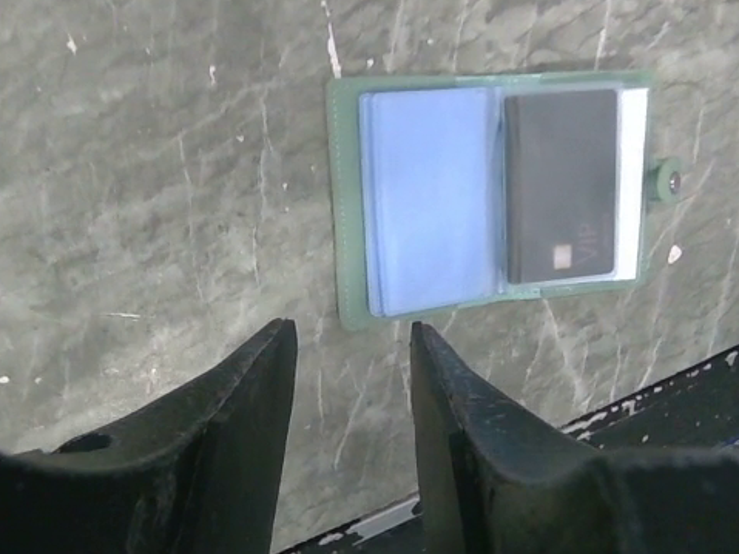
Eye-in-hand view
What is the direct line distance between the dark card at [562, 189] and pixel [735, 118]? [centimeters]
13.3 centimeters
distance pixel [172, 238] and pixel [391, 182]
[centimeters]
8.9 centimeters
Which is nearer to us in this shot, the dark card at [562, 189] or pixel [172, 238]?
Pixel [172, 238]
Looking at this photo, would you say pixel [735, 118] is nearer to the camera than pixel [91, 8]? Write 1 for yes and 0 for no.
0
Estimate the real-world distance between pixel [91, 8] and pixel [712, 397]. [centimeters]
38.1 centimeters
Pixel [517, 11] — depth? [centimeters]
26.3 centimeters
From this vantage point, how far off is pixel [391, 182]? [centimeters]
24.8 centimeters
